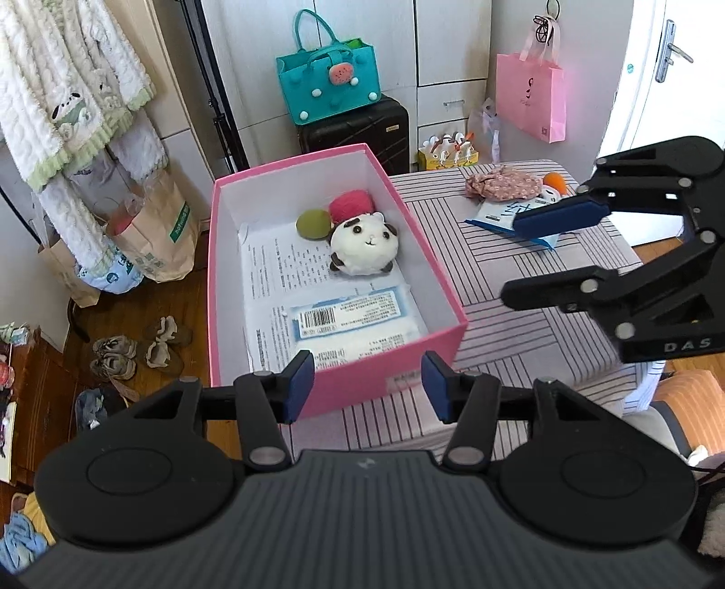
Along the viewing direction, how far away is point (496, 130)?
1225 mm.
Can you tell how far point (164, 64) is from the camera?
823 mm.
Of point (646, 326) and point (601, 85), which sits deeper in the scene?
Point (601, 85).
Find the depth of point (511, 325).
361 mm.
